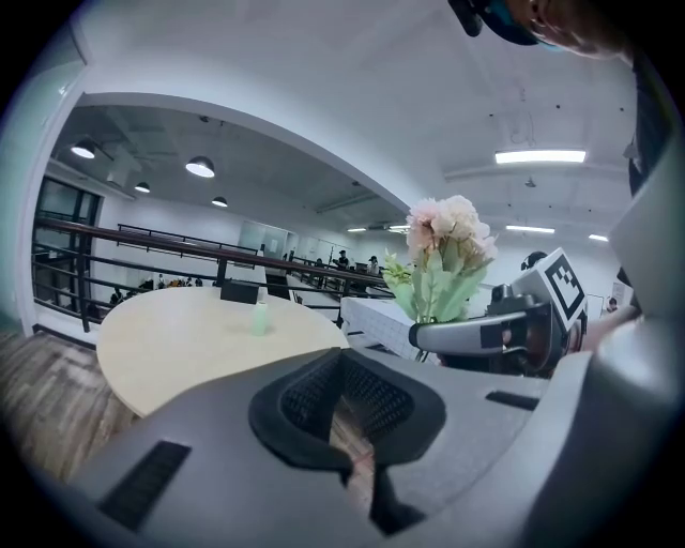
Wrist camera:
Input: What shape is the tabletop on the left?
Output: It has a rounded, curved outline.
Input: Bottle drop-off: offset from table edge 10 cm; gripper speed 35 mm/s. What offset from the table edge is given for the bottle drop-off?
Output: The bottle drop-off offset from the table edge is 10 cm.
Input: Check whether the distance from the camera to the spot at pixel [260, 318] is below 3.4 feet. Return a boolean.
Output: true
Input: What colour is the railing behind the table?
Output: Dark brown and black.
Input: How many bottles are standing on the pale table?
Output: Just one.
